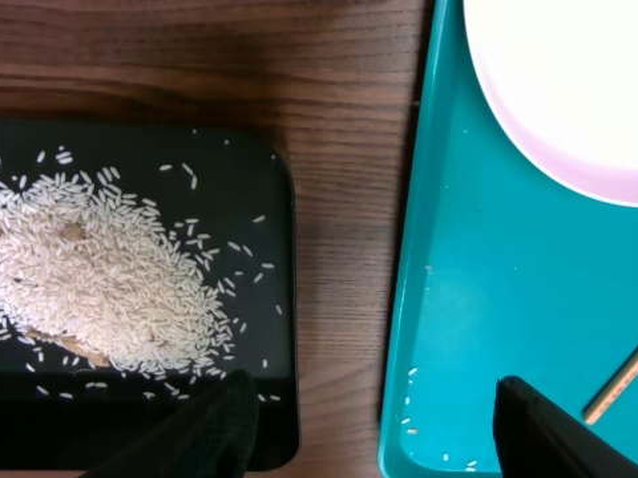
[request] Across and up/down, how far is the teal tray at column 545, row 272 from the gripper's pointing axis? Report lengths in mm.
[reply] right by 90 mm; down by 45 mm
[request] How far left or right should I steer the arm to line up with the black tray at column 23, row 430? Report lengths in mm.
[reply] left by 200 mm
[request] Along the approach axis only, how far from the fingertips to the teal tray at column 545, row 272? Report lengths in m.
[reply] approximately 0.128 m
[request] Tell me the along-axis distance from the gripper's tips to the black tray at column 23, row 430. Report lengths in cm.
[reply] approximately 9.8 cm
